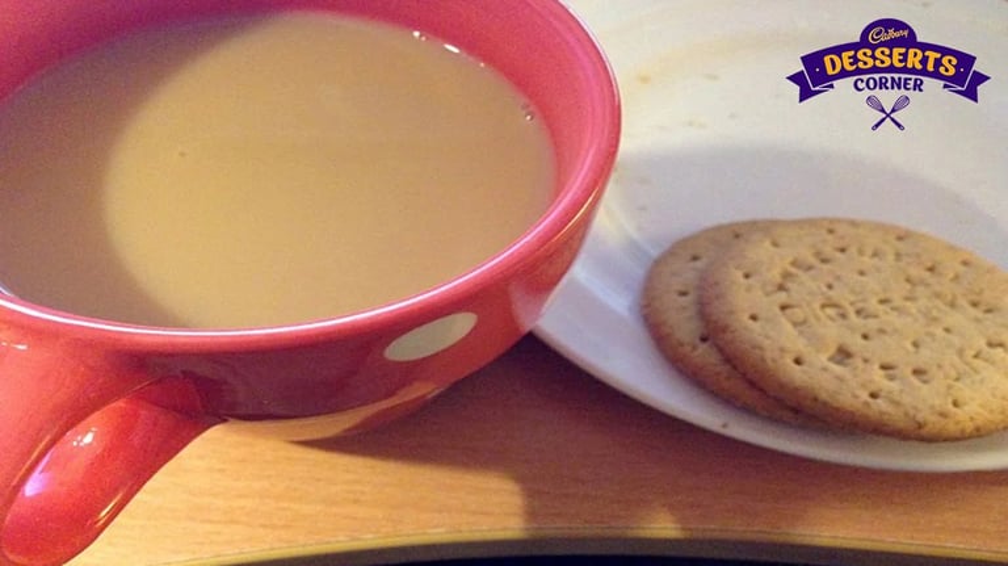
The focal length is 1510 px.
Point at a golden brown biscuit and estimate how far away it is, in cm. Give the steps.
Location: (691, 328)
Endpoints: (672, 244), (735, 405)
Apparent size = sqrt((735 - 672)**2 + (405 - 244)**2) = 173 px
Real size ~ 3.7 cm
Distance from the camera = focal length * real size / apparent size = 1510 * 3.7 / 173 = 32.3 cm
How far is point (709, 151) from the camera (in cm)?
38.0
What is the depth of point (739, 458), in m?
0.315
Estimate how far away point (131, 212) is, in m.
0.296
